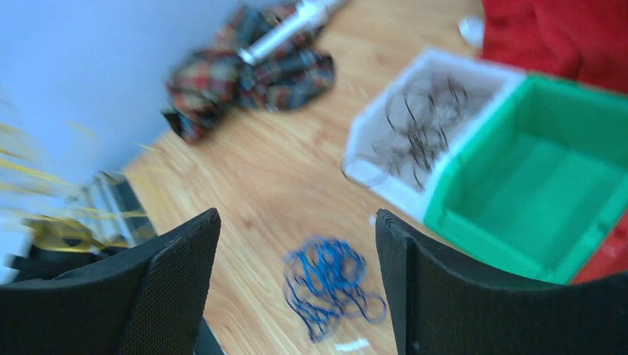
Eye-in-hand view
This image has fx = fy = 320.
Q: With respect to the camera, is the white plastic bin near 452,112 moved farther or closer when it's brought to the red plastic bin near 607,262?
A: closer
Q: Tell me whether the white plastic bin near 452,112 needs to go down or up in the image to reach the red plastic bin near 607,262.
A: down
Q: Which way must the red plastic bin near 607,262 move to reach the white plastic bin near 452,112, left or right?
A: left
